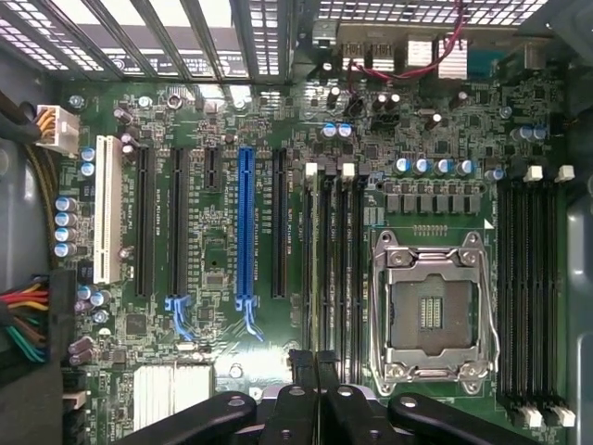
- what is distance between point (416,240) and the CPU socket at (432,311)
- 4 cm.
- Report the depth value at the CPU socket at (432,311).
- 23 cm.
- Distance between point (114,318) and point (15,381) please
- 6 cm.
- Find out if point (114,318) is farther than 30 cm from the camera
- No.
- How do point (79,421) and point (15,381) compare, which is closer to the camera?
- Point (15,381).
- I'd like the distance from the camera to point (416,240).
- 23 cm.
